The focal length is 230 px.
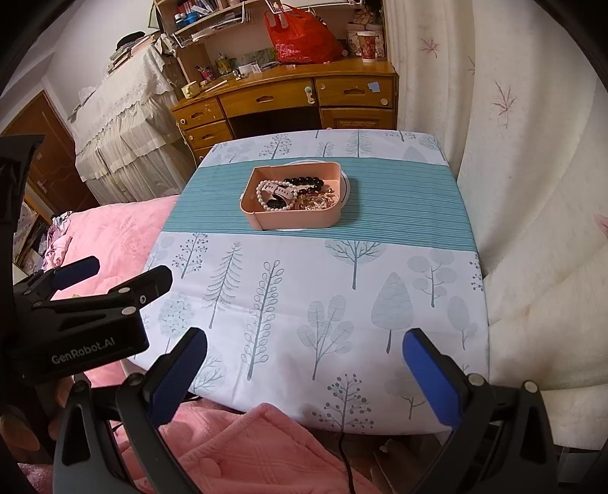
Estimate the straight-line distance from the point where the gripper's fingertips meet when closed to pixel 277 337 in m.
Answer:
0.207

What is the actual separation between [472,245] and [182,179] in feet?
5.178

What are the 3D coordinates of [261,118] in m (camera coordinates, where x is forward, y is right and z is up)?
(1.150, -0.254, 0.828)

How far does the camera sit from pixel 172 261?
1.419 ft

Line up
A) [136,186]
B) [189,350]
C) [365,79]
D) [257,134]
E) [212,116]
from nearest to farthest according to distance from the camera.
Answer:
[189,350]
[365,79]
[212,116]
[257,134]
[136,186]

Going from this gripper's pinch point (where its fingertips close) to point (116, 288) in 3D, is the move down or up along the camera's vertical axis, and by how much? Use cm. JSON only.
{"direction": "up", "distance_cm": 2.2}

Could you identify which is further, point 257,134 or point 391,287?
point 257,134

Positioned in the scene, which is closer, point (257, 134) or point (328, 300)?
point (328, 300)

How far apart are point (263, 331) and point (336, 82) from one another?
989mm

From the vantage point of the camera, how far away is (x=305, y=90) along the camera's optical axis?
0.830 meters

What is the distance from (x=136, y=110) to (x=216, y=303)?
1.462 m

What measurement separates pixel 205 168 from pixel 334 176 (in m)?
0.382

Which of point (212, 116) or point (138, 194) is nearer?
point (212, 116)

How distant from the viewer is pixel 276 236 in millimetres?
409

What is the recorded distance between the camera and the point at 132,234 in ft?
2.383

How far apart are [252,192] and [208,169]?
0.252 m

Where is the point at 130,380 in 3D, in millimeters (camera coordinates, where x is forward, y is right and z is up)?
(63, -68, -46)

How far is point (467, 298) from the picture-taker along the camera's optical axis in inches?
11.33

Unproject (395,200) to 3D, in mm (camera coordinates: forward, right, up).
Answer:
(403, 170, 116)

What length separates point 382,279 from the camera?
1.094ft

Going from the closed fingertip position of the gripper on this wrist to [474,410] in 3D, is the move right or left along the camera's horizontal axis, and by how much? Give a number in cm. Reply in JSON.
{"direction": "right", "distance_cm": 5.2}

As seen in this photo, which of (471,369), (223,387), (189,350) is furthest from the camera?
(223,387)

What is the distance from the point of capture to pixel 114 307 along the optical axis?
0.083 meters

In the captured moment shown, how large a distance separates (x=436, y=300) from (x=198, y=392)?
0.385 metres

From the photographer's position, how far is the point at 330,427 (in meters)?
0.243

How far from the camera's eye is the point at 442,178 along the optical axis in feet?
1.354

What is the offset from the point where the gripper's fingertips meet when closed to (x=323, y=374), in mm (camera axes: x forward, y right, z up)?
(153, 24, -113)
